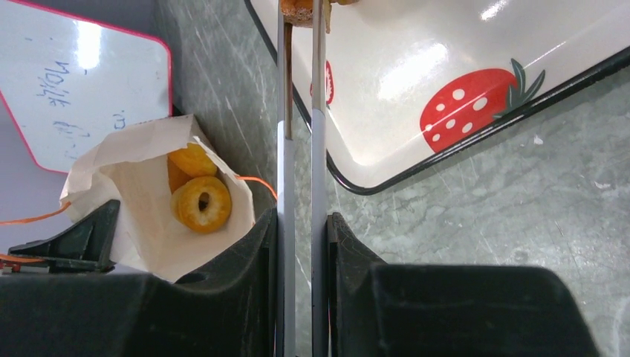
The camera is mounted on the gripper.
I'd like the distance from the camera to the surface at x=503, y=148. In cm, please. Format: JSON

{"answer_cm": 19.1}

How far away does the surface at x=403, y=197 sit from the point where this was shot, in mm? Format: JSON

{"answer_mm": 264}

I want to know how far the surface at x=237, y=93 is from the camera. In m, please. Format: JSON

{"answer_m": 0.439}

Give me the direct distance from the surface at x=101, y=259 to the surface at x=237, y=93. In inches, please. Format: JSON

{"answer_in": 10.7}

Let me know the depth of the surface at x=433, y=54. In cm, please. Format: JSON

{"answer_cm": 20.3}

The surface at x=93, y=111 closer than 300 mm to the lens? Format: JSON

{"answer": false}

